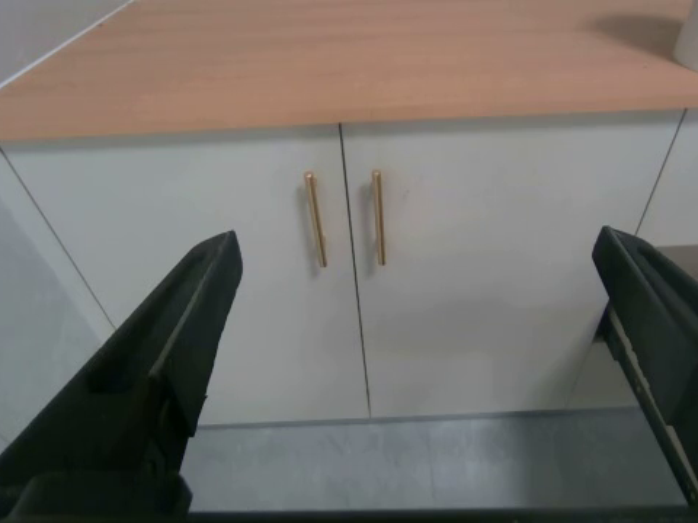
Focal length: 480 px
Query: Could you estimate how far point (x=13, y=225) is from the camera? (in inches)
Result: around 25.3 in
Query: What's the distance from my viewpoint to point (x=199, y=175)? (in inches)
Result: around 23.3 in
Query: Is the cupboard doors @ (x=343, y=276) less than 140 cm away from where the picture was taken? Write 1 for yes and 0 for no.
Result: 1
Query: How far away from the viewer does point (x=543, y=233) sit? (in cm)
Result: around 64.7 cm
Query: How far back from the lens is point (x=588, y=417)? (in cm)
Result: around 102.2 cm
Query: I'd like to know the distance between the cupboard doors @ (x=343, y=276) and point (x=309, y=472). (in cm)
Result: around 52.9 cm
